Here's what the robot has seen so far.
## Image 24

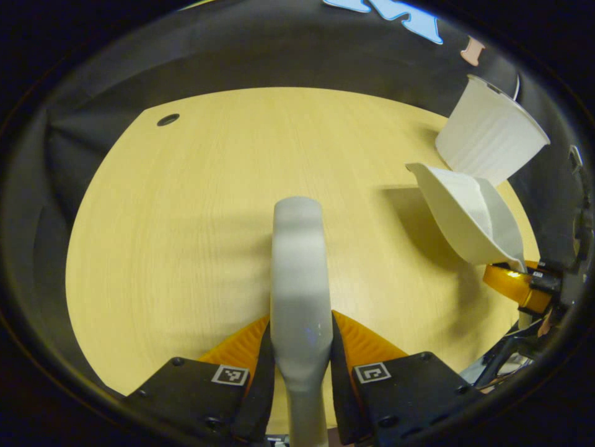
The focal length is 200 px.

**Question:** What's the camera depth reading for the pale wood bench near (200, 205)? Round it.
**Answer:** around 8 in

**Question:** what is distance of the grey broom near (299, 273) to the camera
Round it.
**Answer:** around 5 in

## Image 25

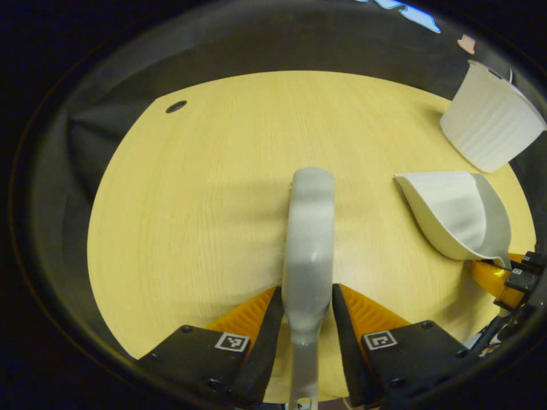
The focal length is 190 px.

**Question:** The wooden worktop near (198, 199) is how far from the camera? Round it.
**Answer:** around 7 in

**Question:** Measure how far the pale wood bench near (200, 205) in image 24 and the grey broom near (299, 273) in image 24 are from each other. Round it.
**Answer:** around 6 in

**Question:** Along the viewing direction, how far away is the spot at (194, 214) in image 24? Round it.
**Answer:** around 8 in

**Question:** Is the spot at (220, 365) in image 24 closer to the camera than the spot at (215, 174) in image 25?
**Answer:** yes

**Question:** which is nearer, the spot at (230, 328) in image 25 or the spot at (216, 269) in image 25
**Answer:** the spot at (230, 328) in image 25

